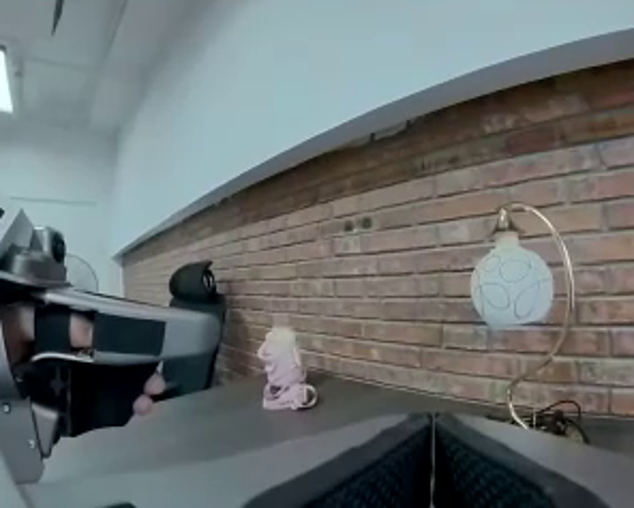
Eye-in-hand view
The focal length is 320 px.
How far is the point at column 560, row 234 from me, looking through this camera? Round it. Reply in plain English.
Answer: The point at column 560, row 234 has a depth from the camera of 0.48 metres.
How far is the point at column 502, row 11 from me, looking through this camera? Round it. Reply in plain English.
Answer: The point at column 502, row 11 has a depth from the camera of 0.44 metres.
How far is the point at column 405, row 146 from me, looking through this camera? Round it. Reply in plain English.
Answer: The point at column 405, row 146 has a depth from the camera of 0.77 metres.
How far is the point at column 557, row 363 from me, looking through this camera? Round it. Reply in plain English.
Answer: The point at column 557, row 363 has a depth from the camera of 0.47 metres.
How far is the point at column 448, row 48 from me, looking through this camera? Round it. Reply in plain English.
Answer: The point at column 448, row 48 has a depth from the camera of 0.53 metres.
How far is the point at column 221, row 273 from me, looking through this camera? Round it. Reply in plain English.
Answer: The point at column 221, row 273 has a depth from the camera of 1.61 metres.
